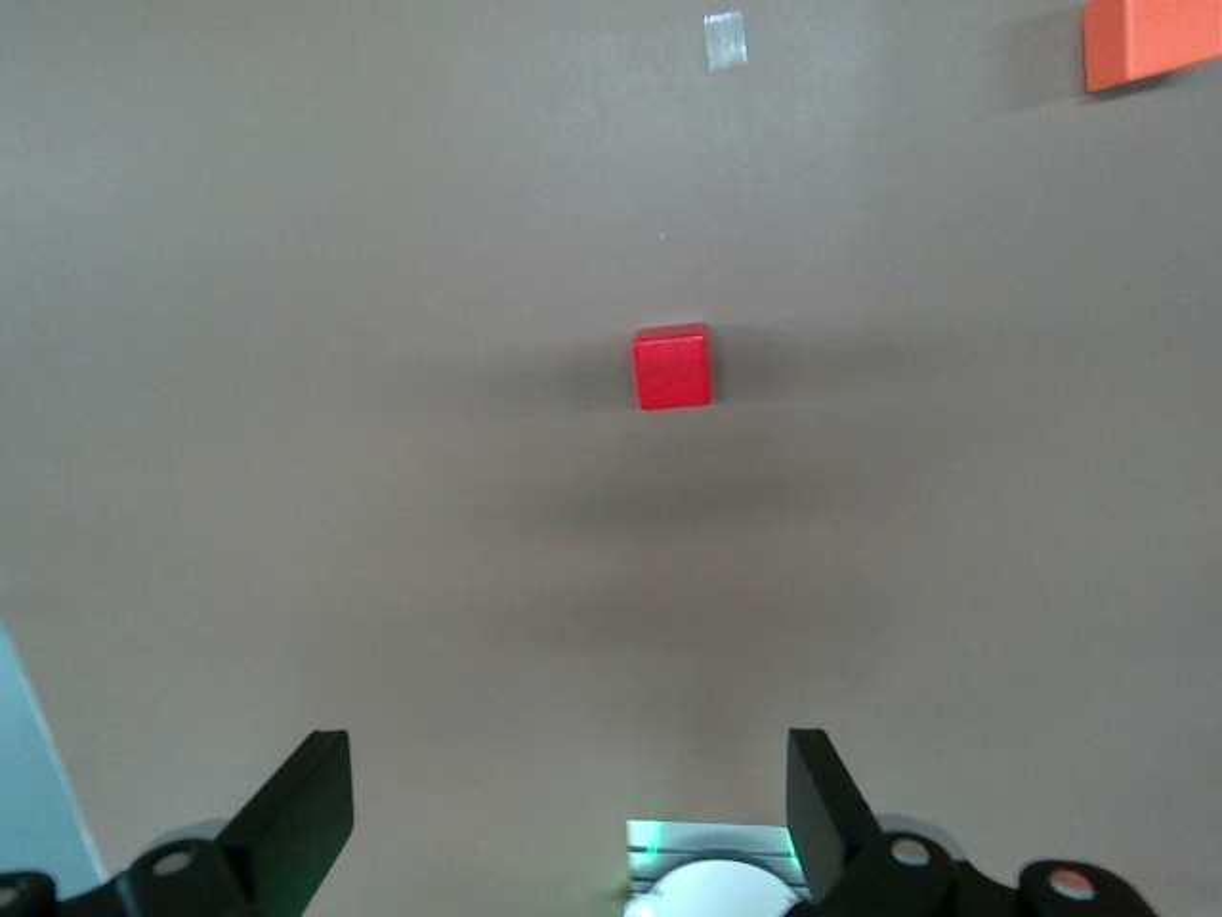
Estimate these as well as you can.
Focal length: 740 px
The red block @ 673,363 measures 50 millimeters across.
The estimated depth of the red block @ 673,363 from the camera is 495 millimeters.
